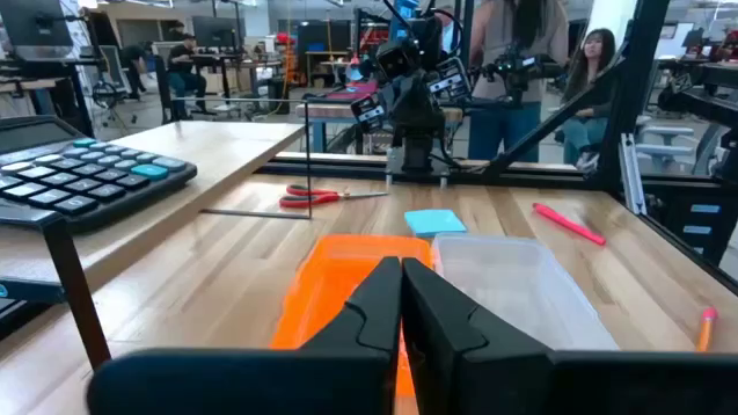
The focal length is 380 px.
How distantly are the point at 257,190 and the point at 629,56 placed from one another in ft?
2.290

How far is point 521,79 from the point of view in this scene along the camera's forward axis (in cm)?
50.9

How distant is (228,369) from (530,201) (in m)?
0.709

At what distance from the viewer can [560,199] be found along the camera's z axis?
680mm

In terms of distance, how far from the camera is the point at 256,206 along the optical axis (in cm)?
64.3

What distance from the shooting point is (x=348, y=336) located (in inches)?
2.43

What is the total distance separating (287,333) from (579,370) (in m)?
0.334

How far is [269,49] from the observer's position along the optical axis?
14.492 feet

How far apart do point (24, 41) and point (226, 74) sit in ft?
5.560

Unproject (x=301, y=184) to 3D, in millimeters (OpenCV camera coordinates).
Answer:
(-134, -45, 754)

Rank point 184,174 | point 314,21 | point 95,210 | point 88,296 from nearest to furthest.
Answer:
point 88,296 → point 95,210 → point 184,174 → point 314,21

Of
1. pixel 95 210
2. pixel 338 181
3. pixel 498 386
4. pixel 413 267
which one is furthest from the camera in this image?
pixel 338 181

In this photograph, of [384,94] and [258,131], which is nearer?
[258,131]

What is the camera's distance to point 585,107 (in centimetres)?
66.9

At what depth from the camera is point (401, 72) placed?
1.896ft

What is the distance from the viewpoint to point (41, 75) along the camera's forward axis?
3238mm

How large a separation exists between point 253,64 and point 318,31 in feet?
2.806

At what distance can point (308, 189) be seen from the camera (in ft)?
2.205

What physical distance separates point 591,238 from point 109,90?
461.0 cm

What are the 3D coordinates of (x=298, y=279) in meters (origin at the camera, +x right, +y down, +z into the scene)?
(-0.075, 0.077, 0.397)

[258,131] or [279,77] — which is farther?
[279,77]

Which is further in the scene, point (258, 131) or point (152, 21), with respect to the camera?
point (152, 21)

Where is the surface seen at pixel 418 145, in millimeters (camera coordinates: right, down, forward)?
(99, -122, 743)
